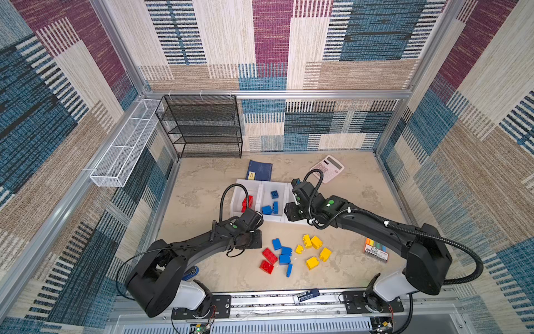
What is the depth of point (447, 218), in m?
0.791
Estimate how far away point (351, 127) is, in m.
1.141
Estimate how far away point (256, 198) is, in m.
0.950
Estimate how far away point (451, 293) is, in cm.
78.6
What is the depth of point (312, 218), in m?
0.617
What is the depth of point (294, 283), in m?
0.798
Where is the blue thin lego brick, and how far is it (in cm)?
(290, 266), 81.8 cm
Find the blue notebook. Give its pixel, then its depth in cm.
(258, 171), 113.2 cm
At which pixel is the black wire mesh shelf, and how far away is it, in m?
(198, 125), 1.118 m
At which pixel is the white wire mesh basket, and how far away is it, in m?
(145, 118), 0.908 m
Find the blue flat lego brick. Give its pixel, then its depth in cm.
(284, 259), 85.1 cm
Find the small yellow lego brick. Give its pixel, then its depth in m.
(299, 249), 0.865 m
